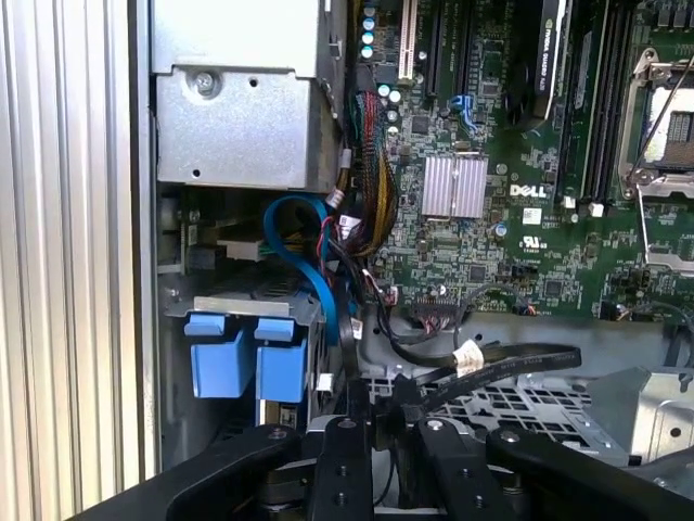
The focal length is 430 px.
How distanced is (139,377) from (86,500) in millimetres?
297

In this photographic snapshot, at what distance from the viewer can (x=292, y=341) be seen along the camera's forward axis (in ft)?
0.652

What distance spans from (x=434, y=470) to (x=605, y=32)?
31.1 cm

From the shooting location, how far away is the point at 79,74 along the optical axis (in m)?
0.331

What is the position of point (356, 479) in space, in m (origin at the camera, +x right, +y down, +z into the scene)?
(0.002, 0.043, 0.086)

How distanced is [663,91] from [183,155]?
1.038ft

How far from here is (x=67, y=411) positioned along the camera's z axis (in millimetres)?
374

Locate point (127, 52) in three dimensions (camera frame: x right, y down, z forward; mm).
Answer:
(-86, -83, 166)

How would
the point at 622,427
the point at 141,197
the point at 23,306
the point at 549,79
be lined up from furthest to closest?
the point at 23,306 > the point at 622,427 > the point at 549,79 > the point at 141,197

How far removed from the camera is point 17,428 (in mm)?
377

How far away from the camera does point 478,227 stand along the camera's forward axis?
0.315 m

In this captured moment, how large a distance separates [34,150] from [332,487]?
384 millimetres

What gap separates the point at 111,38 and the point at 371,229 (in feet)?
0.867

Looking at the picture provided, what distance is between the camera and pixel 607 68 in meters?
0.283

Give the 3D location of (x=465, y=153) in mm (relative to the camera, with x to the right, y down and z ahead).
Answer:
(83, -78, 301)

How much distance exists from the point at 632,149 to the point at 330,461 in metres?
0.317

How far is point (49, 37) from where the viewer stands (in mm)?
327

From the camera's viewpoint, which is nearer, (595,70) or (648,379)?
(648,379)

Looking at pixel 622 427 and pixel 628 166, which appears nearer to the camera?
pixel 622 427

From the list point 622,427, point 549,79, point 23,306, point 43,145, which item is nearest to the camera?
point 549,79

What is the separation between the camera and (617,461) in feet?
0.824

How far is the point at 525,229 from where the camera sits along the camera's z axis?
1.030 ft

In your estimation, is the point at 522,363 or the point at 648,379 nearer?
the point at 522,363
